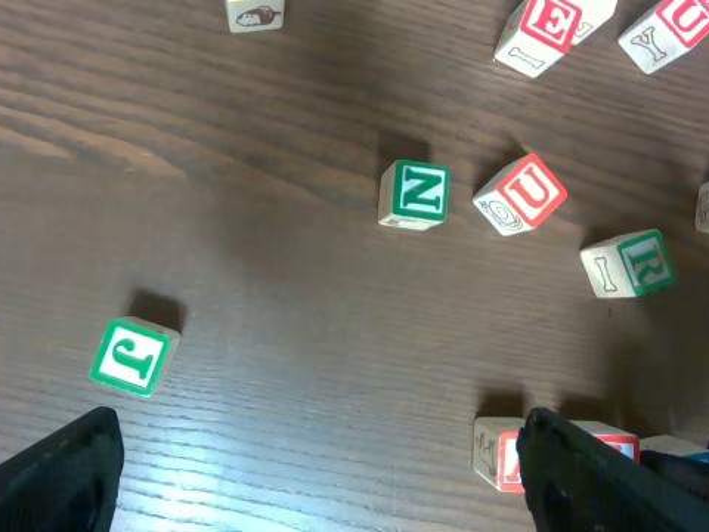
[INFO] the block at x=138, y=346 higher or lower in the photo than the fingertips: Higher.
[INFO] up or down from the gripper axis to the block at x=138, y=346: Down.
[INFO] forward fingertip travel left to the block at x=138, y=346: 113 millimeters.
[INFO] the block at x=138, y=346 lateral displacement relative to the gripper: Left by 82 millimeters.
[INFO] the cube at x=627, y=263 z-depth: 254 millimeters.
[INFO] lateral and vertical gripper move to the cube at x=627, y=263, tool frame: Right by 166 millimeters, down by 38 millimeters.
